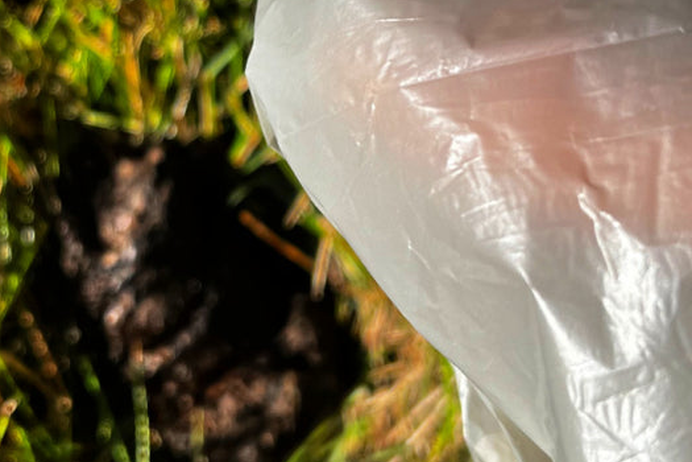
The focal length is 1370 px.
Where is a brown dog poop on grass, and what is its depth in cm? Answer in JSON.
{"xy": [197, 300], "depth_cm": 34.9}
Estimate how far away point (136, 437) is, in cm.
35.3
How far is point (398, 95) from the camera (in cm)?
24.4
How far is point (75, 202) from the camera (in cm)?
35.6
